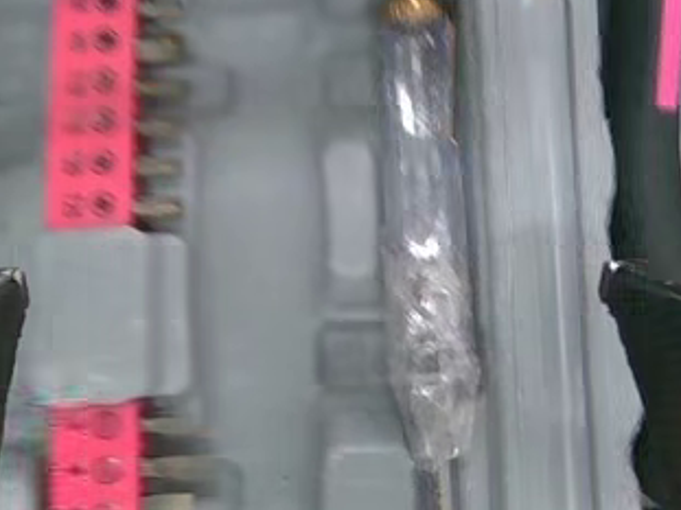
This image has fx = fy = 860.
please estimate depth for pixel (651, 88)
15.7 cm

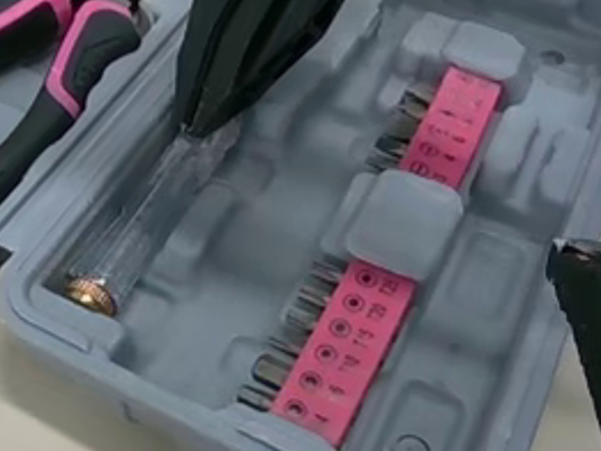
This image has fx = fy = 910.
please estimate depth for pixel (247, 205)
23.2 cm

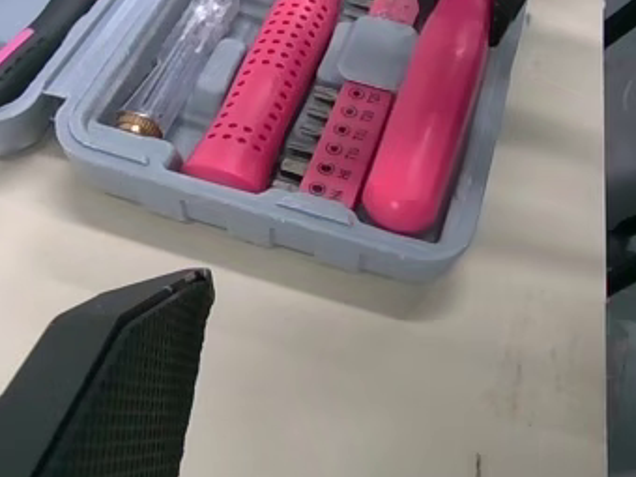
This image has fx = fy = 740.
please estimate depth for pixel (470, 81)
21.2 cm

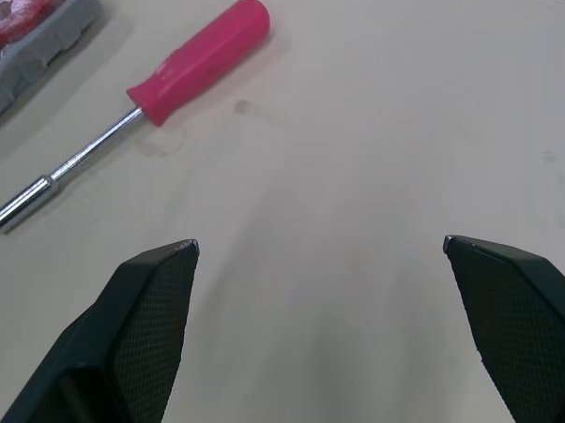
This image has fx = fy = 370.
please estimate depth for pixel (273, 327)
14.8 cm

